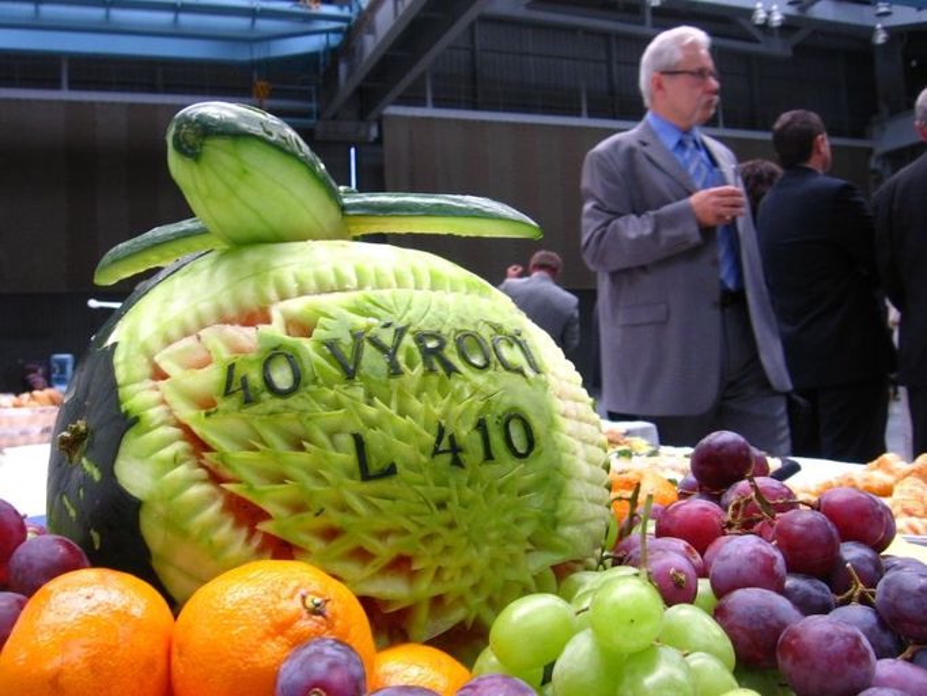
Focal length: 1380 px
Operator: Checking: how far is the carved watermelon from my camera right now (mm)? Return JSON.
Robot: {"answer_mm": 701}
